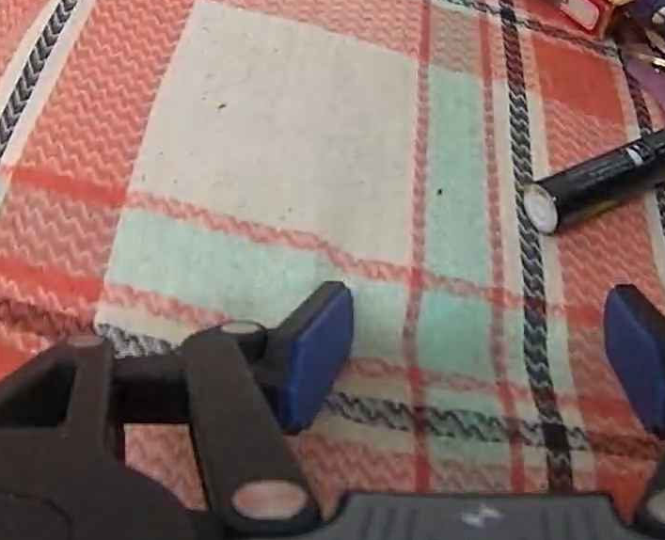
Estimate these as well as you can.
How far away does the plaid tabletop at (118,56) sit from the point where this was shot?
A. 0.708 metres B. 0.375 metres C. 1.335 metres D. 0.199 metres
D
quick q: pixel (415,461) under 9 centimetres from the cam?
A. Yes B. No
B
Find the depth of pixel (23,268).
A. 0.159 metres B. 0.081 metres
A
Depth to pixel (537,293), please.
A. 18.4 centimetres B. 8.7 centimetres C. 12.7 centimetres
A
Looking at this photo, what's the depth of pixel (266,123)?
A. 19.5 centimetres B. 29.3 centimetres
A
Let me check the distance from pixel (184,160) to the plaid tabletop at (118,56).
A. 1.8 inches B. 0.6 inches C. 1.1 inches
A
